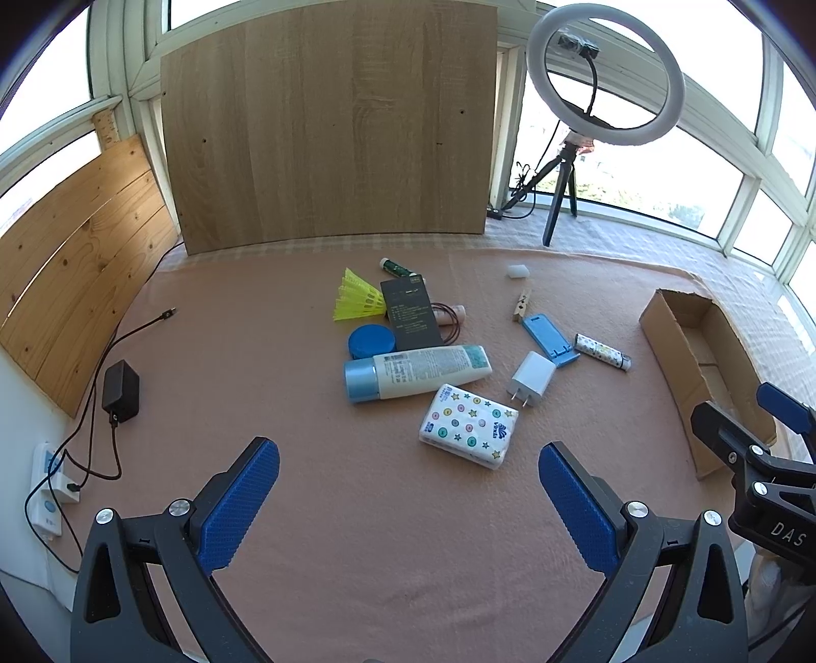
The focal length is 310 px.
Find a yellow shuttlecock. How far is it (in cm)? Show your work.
Position in the image: (358, 298)
Edges: (354, 274), (360, 317)
Apparent span = √((360 - 354)² + (317 - 274)²) = 43 px
Actual span ≈ 4.9 cm
Depth = focal length · actual span / apparent span = 310 · 4.9 / 43 = 35.3 cm
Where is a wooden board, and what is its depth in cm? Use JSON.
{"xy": [332, 118], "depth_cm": 36.0}
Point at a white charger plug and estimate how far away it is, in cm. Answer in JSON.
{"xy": [528, 385], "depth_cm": 28.5}
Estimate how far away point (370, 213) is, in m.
0.47
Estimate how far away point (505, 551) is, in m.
0.21
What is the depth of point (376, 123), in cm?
37.3
